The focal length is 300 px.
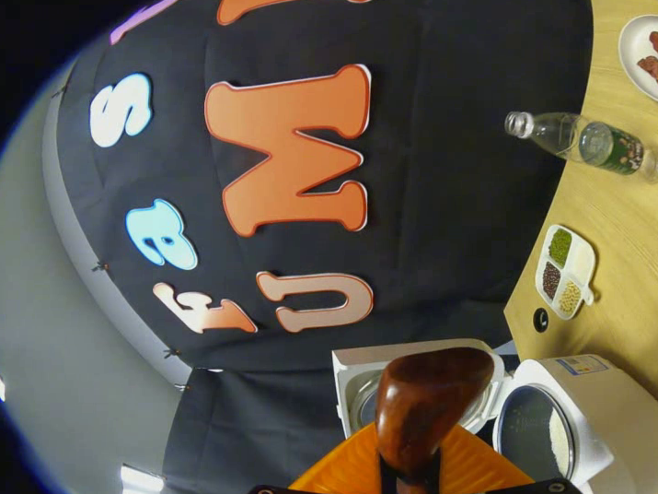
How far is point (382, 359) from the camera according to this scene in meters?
0.281

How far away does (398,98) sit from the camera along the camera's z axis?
1.369ft

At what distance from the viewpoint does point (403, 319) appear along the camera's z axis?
2.575 ft

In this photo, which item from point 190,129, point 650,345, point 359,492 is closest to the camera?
point 359,492

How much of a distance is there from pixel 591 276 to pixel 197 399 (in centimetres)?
135.5

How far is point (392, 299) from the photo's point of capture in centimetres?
73.9

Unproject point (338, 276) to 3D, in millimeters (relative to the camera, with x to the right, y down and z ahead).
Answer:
(21, 77, 700)

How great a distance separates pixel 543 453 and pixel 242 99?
83.3cm

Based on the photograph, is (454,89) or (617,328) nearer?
(617,328)

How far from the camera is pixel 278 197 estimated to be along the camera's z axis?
57.6 centimetres

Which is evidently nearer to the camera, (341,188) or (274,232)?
(341,188)

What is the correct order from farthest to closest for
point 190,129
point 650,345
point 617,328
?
point 190,129, point 617,328, point 650,345

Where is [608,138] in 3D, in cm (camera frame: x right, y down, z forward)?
(26.0, -14.2, 17.7)

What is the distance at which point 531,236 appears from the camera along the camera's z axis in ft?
1.792

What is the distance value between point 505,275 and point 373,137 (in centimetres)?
49.3

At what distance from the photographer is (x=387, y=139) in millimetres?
470

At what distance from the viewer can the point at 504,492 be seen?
0.144ft

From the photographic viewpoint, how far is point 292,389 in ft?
3.153

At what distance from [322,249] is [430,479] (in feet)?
1.949

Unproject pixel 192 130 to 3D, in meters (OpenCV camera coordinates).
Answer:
(-0.281, -0.260, 0.496)

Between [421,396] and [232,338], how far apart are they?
0.991m

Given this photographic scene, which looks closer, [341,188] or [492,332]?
[341,188]

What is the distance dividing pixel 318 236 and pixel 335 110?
29.6 cm
